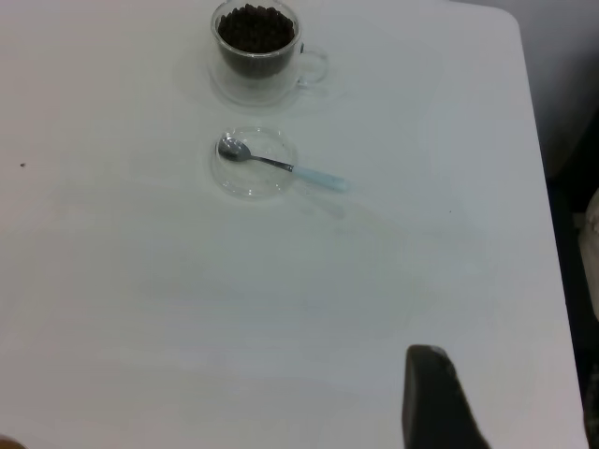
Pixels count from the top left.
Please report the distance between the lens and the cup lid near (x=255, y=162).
Around 568 millimetres.
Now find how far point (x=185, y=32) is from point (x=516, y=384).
About 498 millimetres, straight-line.
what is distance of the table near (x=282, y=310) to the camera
Roughly 493 millimetres from the viewpoint.
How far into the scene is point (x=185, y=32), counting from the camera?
It's 648 millimetres away.
